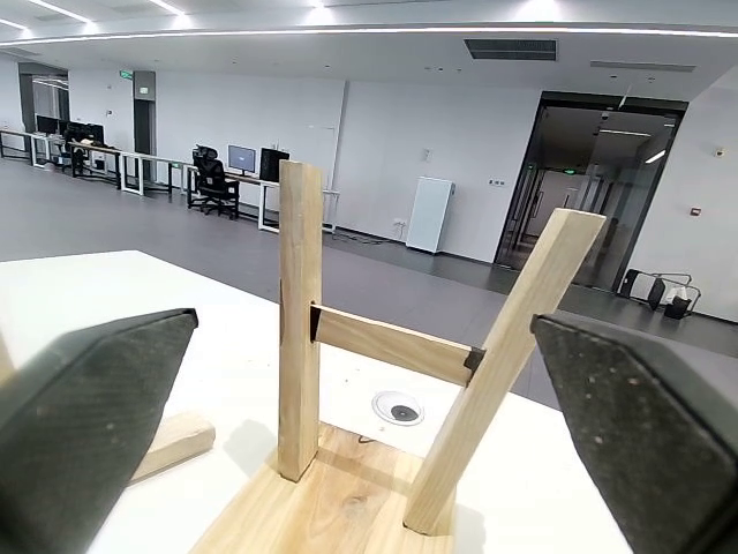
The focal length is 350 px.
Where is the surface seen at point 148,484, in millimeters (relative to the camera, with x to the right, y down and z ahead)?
(-152, 130, 242)

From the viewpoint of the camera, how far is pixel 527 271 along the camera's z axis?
0.640ft

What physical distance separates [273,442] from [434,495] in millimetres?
148

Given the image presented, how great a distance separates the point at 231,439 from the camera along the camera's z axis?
0.297m

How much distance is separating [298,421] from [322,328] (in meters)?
0.065

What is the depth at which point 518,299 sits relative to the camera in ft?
0.629

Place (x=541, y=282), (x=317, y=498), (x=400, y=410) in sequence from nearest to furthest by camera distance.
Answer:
(x=541, y=282), (x=317, y=498), (x=400, y=410)

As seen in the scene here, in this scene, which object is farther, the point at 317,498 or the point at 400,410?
the point at 400,410

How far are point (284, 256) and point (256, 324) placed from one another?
1.058ft

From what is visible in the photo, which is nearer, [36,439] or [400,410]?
[36,439]

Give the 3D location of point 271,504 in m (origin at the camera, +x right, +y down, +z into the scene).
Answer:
(-0.060, 0.130, 0.219)

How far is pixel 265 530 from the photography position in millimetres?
203

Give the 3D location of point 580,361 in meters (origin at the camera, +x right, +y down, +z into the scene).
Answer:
(0.046, 0.014, 0.075)

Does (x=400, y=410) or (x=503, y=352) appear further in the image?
(x=400, y=410)

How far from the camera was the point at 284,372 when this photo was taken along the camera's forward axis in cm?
23.6

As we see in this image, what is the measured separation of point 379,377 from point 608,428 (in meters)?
0.375

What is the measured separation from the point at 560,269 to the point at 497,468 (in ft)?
0.718

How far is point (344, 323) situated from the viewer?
8.95 inches

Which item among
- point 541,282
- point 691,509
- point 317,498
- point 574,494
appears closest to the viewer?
point 691,509

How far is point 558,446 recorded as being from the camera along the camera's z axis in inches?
14.24

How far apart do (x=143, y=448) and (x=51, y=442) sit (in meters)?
0.024

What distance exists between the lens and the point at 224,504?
9.38 inches

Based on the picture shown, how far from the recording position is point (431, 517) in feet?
0.709
